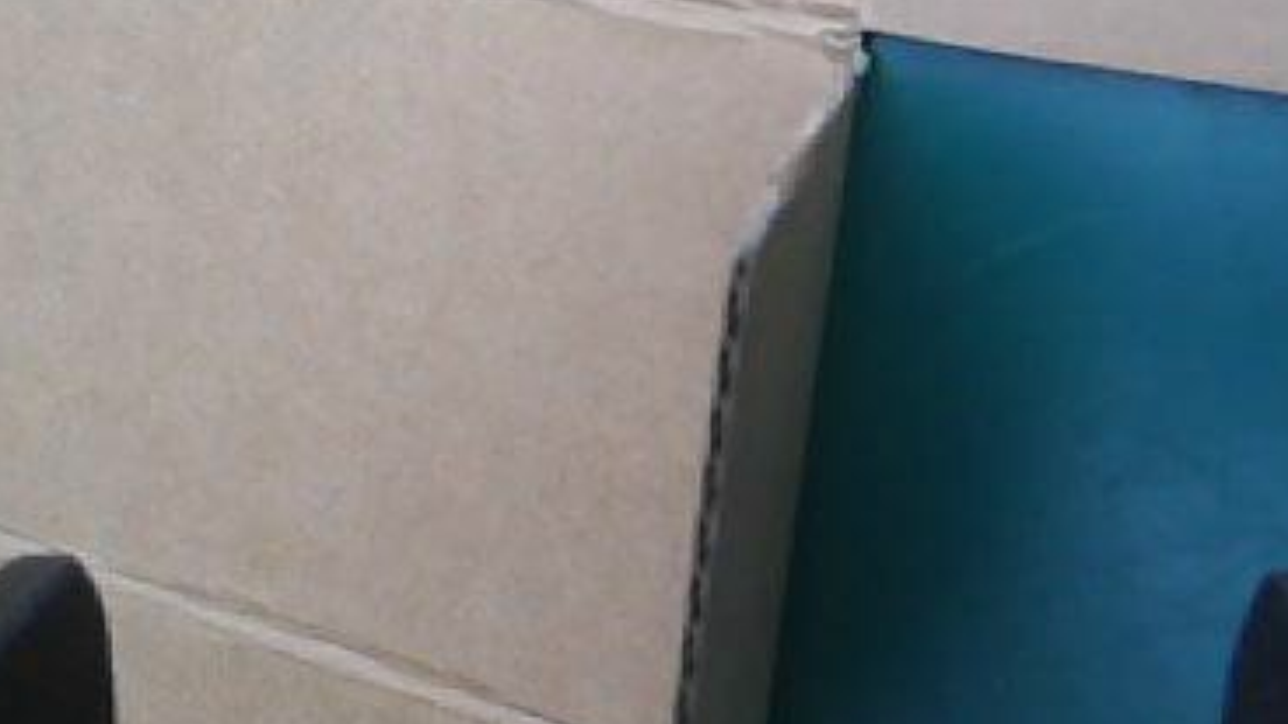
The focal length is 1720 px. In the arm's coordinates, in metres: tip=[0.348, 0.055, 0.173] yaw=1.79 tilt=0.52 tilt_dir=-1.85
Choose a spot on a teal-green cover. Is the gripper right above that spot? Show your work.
Teal-green cover: pixel (1170, 341)
Spot straight below the gripper: (1013, 424)
Gap right in the picture ~ 0.017 m
Gap up in the picture ~ 0.012 m
Picture right, in the arm's axes = (cos(yaw), sin(yaw)) = (cos(1.79), sin(1.79)) = (-0.217, 0.976)
Picture up, in the arm's axes = (-sin(yaw), cos(yaw)) = (-0.976, -0.217)
Move = gap right * picture right + gap up * picture up = 0.017 * (-0.217, 0.976) + 0.012 * (-0.976, -0.217) = (-0.015, 0.014) m
New position = tip + move = (0.348, 0.055) + (-0.015, 0.014) = (0.333, 0.069) m
Length of the move = sqrt((-0.015)**2 + 0.014**2) = 0.021 m
Lined up (within 0.02 m)? 0.021 >= 0.02, so no
